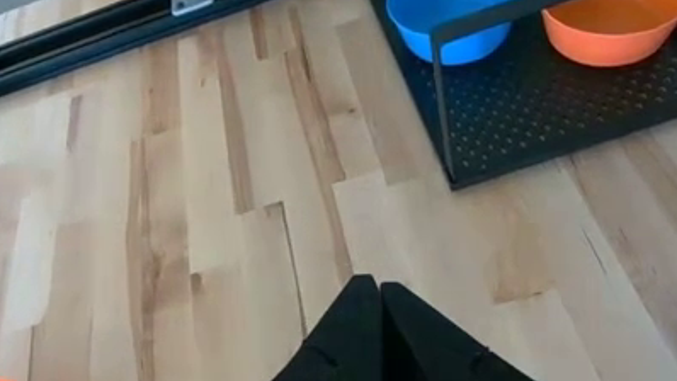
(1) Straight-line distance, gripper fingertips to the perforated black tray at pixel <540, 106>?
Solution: Close to 39.5cm.
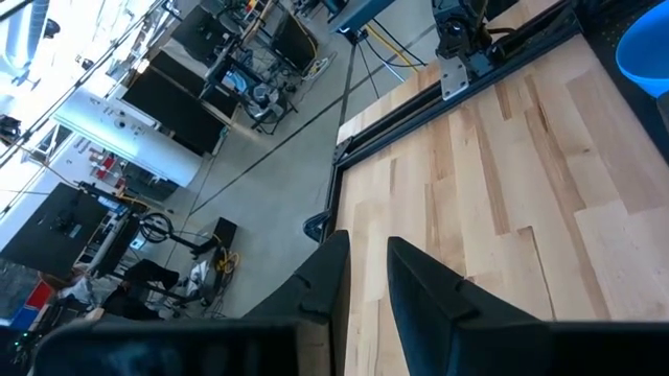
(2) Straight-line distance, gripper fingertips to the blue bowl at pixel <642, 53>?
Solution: Close to 45.0cm.
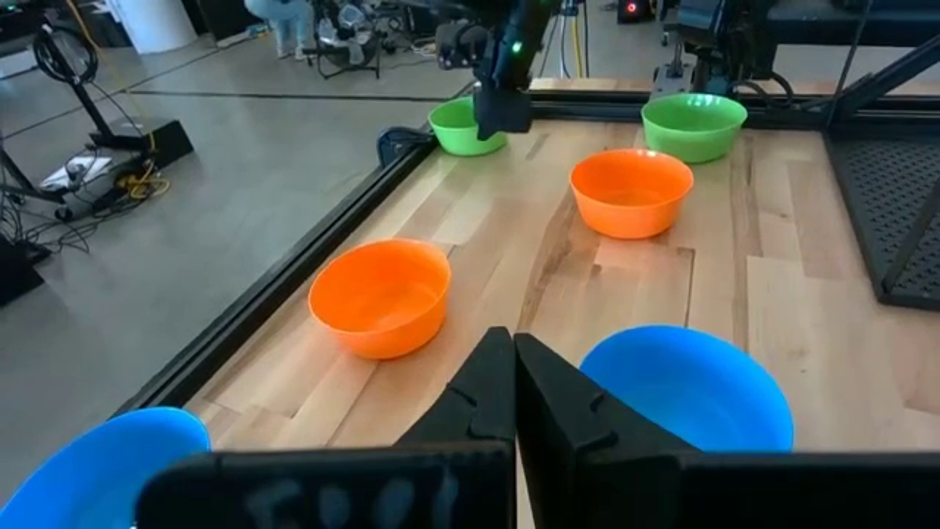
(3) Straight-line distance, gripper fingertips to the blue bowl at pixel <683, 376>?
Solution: Close to 25.7cm.
